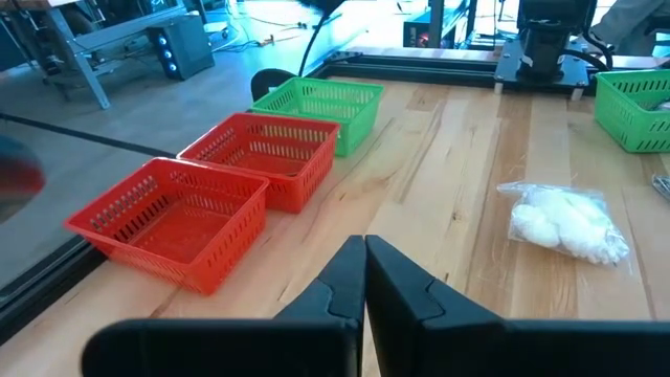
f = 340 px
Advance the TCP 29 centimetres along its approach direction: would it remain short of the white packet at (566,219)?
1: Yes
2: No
2
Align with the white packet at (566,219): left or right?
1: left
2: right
2
